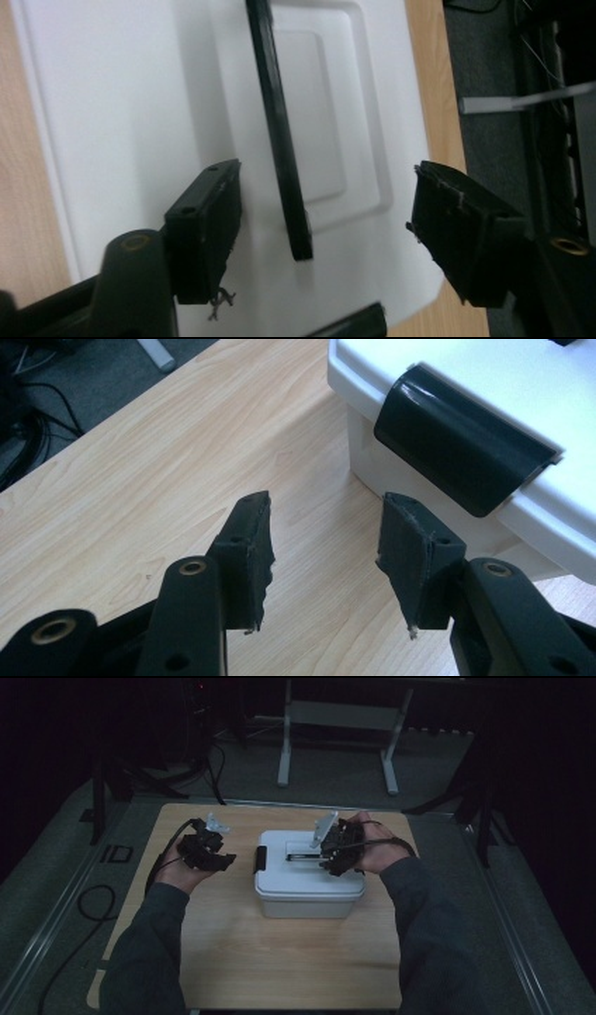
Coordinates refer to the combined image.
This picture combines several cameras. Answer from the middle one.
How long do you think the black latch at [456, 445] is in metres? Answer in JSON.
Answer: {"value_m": 0.066}
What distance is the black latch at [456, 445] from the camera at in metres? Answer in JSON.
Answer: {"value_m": 0.126}
